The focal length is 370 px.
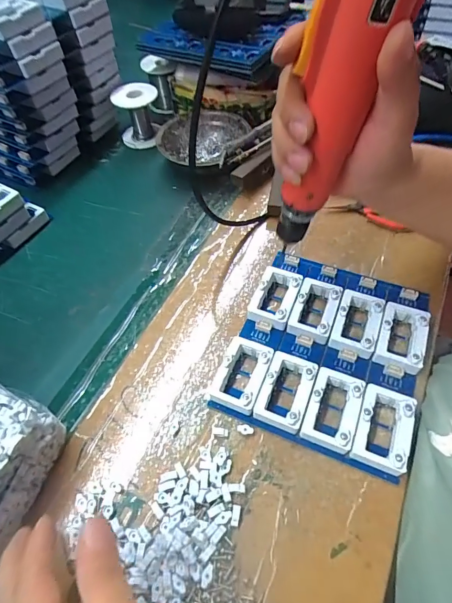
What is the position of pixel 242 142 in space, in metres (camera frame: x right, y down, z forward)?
(0.021, -0.199, 0.463)

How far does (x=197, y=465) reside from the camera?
29.7 cm

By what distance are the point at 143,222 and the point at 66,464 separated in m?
0.29

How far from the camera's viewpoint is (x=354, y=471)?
0.29m

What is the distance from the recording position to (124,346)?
370 millimetres

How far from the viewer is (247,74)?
1.549ft

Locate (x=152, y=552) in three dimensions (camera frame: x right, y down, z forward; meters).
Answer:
(-0.052, 0.178, 0.262)

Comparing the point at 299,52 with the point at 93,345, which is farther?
the point at 93,345

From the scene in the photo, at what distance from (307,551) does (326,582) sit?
2.0cm

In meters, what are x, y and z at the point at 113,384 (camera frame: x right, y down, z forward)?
(-0.104, 0.077, 0.344)

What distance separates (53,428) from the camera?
0.29 meters

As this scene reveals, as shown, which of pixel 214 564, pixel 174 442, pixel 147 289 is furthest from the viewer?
pixel 147 289

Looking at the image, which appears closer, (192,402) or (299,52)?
(299,52)

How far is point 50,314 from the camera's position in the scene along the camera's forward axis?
0.40 metres

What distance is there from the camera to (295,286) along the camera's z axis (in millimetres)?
371

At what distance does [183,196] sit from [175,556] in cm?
39.4

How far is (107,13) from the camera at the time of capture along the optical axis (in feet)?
1.53

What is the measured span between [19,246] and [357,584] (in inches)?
18.61

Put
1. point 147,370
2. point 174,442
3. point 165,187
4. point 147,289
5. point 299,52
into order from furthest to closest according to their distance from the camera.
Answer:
point 165,187 > point 147,289 > point 147,370 > point 174,442 > point 299,52

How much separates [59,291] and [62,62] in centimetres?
28.1

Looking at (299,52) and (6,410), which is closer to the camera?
(299,52)

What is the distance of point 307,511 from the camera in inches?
10.92

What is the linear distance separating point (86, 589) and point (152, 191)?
1.431 feet
